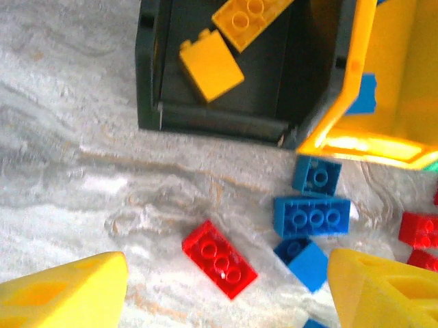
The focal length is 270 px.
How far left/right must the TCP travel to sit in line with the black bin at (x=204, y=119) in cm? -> 1.5 centimetres left
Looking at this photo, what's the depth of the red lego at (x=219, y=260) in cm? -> ~22.4 centimetres
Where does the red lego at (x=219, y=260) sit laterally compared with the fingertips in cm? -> 0.5 centimetres left
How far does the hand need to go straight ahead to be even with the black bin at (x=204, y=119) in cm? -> ~11.1 centimetres
